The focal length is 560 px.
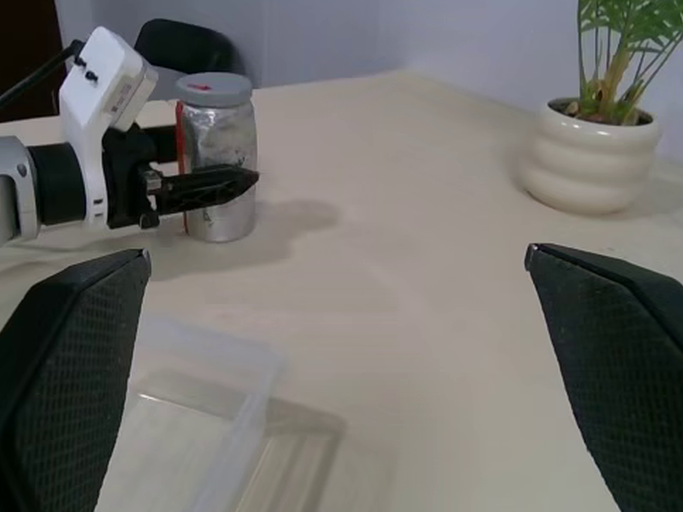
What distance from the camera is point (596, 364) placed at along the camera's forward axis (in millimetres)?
85

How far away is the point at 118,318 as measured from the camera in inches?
3.33

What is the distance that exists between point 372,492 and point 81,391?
201mm

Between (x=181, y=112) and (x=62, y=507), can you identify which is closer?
(x=62, y=507)

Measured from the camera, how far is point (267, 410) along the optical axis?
27.7 centimetres

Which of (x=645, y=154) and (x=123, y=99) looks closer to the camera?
(x=123, y=99)

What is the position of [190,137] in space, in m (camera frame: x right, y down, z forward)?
(-0.103, -0.080, 0.369)

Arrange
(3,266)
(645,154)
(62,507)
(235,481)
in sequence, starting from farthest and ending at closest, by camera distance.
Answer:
1. (645,154)
2. (3,266)
3. (235,481)
4. (62,507)

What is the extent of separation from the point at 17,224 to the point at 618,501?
12.63 inches

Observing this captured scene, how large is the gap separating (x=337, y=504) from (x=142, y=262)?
0.584ft

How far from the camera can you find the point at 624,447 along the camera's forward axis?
0.257ft

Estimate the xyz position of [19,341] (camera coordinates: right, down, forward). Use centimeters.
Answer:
(-3.8, 1.0, 6.3)

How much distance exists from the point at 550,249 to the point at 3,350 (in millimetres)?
85

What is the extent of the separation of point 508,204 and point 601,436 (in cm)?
45.6

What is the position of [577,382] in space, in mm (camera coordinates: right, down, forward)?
(36, 20, 90)

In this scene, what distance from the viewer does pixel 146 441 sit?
251 mm

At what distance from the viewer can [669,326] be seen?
7.1 centimetres

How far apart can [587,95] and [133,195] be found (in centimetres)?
41.3

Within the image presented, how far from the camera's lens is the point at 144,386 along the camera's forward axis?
0.913 feet

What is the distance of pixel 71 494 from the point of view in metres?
0.067

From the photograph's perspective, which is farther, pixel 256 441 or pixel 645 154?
pixel 645 154

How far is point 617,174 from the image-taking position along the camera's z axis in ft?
1.624

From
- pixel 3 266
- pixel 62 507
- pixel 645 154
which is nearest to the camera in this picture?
pixel 62 507
